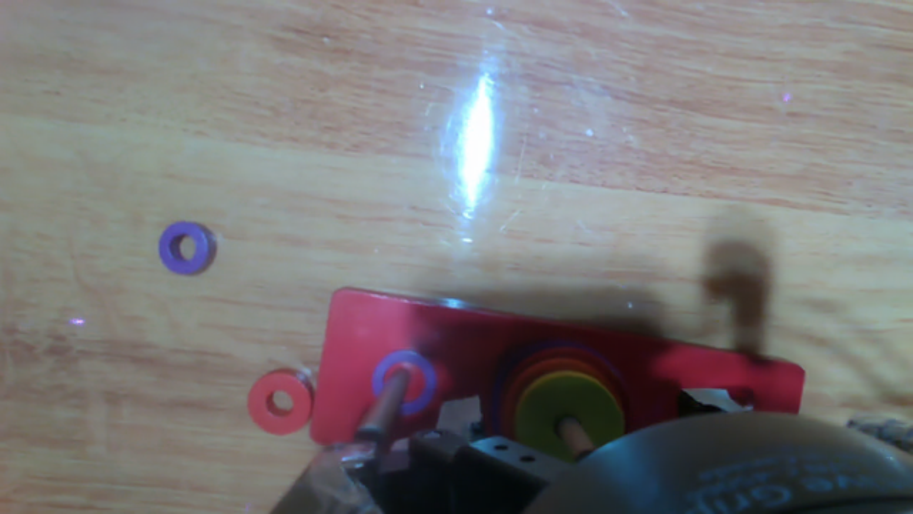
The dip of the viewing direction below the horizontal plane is 87 degrees.
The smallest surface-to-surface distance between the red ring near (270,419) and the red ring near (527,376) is 7.4 cm.
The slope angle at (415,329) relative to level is 2 degrees.
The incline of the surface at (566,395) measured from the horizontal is 4 degrees.
